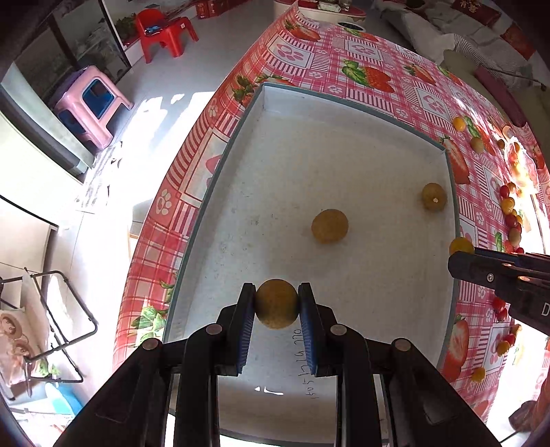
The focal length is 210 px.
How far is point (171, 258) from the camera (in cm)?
14.4
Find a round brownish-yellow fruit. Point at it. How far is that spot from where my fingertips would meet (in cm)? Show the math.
Where the fingertips would meet: at (276, 289), depth ≈ 13.1 cm
Round brownish-yellow fruit: at (275, 303), depth ≈ 10.3 cm
Ahead = object depth - fingertip depth = 10.3 - 13.1 = -2.8 cm
Right of the fingertips ≈ 0.0 cm
Down from the fingertips ≈ 0.0 cm
Straight-line distance = √(ahead² + right² + down²) = √((-2.8)² + 0.0² + 0.0²) = 2.8 cm
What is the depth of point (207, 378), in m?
0.052
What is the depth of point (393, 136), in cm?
17.9
